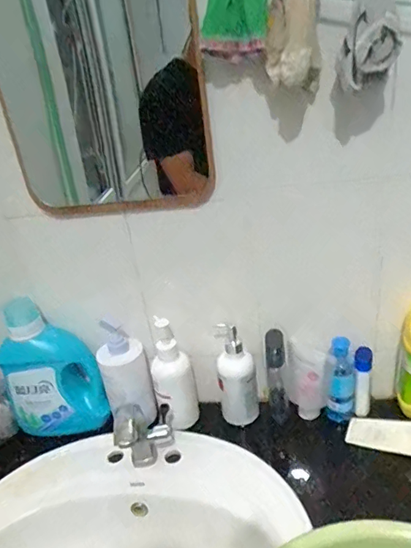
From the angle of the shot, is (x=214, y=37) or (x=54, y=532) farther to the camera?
(x=54, y=532)

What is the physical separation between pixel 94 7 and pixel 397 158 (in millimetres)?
1222

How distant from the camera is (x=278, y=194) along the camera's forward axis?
73.0 centimetres

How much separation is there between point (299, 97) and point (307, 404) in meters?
0.513

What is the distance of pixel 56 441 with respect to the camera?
88.0cm

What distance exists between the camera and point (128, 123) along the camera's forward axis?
6.050ft

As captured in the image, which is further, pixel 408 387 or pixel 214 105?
pixel 408 387

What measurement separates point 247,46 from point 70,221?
39.3cm

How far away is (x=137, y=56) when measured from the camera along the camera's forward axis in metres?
1.881

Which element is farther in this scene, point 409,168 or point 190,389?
point 190,389

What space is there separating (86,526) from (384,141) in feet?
2.417

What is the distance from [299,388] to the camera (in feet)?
2.737

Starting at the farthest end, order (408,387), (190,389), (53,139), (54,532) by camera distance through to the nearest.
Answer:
(53,139) > (190,389) > (408,387) > (54,532)

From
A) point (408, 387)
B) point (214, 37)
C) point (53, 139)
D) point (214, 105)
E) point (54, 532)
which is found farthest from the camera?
point (53, 139)

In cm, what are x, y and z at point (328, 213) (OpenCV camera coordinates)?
(19.0, -9.3, 73.3)

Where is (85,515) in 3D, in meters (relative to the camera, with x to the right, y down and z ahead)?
(-0.193, 0.389, 0.742)

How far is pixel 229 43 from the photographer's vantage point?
57.6cm

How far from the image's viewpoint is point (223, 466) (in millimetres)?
775

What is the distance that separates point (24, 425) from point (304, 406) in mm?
518

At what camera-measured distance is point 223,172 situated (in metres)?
0.709

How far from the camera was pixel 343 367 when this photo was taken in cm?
78.6

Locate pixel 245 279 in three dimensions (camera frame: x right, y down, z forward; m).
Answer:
(0.071, 0.010, 0.827)

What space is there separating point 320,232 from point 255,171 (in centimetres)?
14.7
